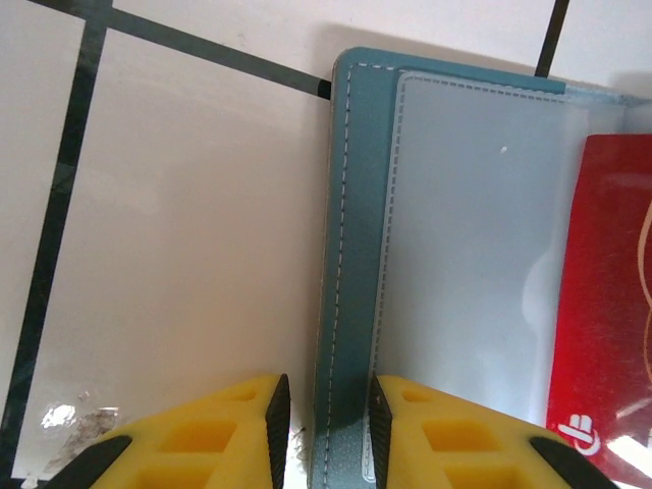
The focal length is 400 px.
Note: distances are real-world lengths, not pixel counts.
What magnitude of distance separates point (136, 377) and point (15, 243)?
0.121ft

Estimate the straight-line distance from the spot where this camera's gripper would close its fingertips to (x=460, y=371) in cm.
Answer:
3.5

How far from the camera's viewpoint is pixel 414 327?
0.098 meters

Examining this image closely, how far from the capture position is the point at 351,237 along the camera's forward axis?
0.300ft

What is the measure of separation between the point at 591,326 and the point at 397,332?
0.051 m

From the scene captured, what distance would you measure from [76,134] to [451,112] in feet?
0.264

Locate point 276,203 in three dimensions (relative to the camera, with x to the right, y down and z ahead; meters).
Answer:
(-0.011, -0.010, 0.090)

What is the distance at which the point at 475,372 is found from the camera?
0.104 meters

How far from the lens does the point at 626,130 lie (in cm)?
10.4

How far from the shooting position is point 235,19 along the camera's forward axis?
8.4 cm

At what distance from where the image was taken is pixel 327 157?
9.1cm

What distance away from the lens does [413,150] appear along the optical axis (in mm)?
92

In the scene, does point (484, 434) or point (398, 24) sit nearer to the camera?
point (484, 434)

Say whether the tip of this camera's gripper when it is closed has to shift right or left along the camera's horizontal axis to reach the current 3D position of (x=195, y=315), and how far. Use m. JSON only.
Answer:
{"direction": "left", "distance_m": 0.030}

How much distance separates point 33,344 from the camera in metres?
0.083

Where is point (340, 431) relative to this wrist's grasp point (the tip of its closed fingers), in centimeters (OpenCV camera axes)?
(0.3, 1.1, 0.4)

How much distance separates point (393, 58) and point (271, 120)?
1.18 inches

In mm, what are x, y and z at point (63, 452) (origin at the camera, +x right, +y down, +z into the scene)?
(-57, 45, 87)

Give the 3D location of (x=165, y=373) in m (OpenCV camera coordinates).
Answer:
(-0.036, 0.028, 0.090)

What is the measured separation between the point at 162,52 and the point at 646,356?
0.418ft

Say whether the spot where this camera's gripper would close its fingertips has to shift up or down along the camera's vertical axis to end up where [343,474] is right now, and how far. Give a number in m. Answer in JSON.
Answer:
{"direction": "down", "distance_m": 0.021}

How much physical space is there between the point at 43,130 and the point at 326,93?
5.8 centimetres

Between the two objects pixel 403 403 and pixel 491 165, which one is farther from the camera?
pixel 491 165

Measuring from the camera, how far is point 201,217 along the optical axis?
0.087 meters
